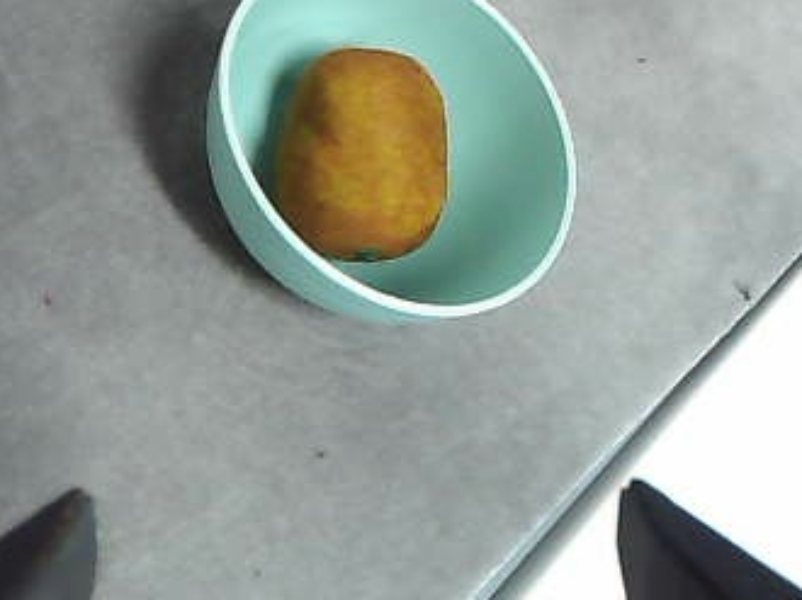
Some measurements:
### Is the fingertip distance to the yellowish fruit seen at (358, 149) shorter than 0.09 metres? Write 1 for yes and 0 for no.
0

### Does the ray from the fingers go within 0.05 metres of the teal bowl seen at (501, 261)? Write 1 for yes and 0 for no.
0

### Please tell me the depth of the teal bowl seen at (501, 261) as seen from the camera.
Somewhere near 0.347 metres.

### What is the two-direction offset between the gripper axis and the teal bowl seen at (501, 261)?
It's 0.043 metres to the right and 0.053 metres down.

